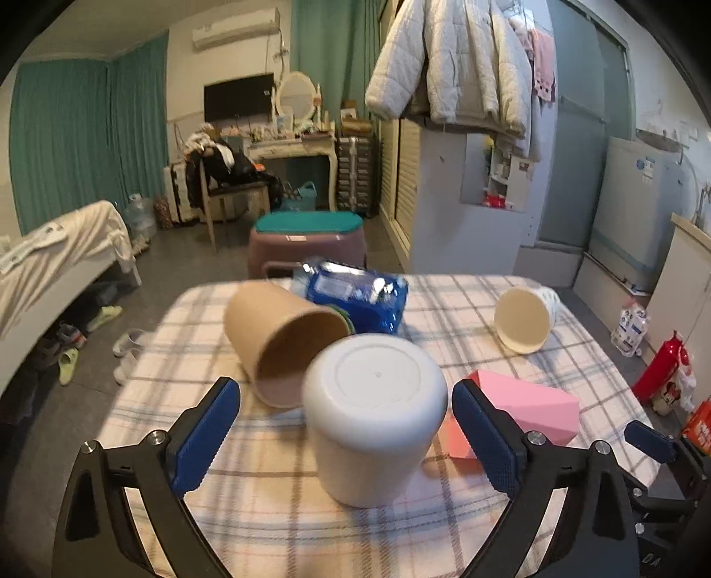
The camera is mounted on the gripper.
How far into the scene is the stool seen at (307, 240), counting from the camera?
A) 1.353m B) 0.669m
B
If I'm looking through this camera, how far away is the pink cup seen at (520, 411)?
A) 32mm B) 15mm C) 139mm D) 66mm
C
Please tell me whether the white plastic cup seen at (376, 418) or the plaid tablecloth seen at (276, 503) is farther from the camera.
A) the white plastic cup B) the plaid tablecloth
B
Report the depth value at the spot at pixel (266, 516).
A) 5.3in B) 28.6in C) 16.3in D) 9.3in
A
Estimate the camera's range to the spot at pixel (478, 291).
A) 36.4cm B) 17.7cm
A
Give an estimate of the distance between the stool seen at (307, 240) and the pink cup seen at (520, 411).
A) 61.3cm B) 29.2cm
A
